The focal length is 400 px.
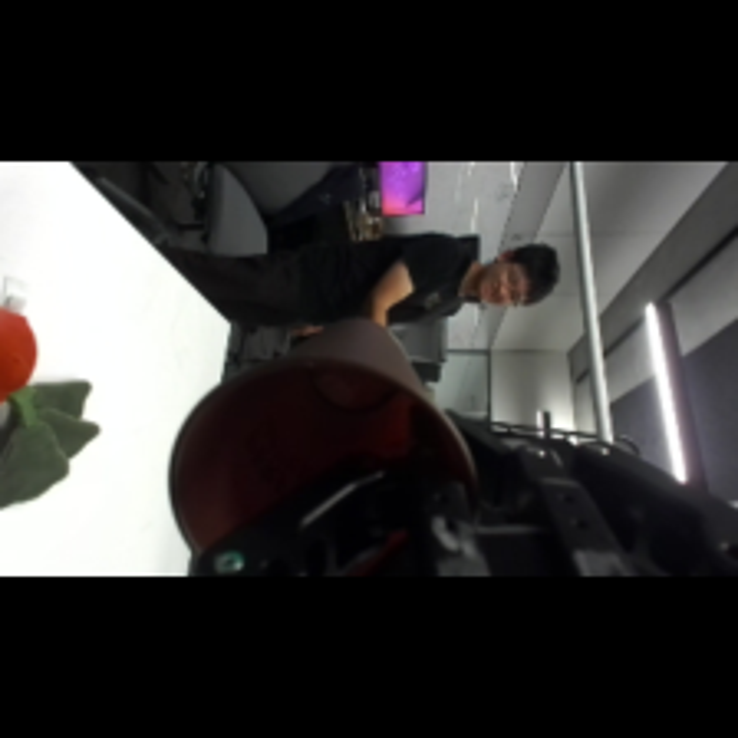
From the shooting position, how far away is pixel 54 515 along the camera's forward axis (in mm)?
397

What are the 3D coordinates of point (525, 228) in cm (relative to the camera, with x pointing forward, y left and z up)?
(255.0, -99.2, 93.1)

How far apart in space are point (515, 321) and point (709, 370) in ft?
4.903

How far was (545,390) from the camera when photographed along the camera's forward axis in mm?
3486

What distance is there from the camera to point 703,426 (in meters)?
1.941

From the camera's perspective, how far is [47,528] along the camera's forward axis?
39.0cm

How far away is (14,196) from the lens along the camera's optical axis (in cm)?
35.1

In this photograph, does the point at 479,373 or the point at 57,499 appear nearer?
the point at 57,499

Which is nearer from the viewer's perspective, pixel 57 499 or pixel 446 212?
pixel 57 499

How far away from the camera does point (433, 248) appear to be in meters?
1.229

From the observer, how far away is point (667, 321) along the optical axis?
2192 mm

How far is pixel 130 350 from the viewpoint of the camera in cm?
49.6

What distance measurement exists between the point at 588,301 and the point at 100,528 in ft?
6.013

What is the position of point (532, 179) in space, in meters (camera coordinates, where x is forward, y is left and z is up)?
(2.255, -0.915, 1.104)

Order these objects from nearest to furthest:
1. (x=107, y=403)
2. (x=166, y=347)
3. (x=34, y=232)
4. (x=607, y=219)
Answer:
(x=34, y=232) < (x=107, y=403) < (x=166, y=347) < (x=607, y=219)

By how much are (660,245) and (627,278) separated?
1.040 feet

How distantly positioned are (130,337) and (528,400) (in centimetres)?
343.3

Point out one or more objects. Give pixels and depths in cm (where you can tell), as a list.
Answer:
- person (436, 281)
- green leaf (41, 439): 35.7 cm
